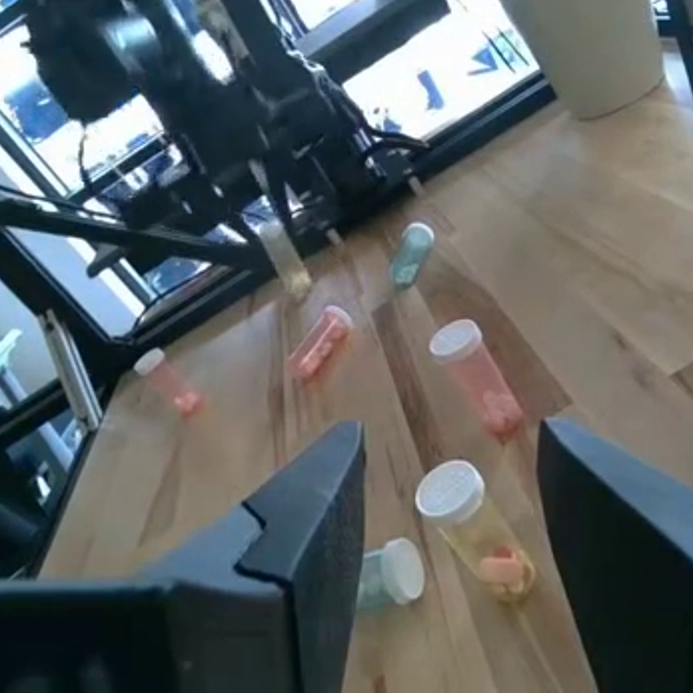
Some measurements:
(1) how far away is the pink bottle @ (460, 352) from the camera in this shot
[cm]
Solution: 32.2 cm.
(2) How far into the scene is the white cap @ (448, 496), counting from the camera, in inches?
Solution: 9.9 in.
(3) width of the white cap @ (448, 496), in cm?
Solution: 2.6 cm.
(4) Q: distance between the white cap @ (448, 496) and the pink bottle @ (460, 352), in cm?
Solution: 9.0 cm.
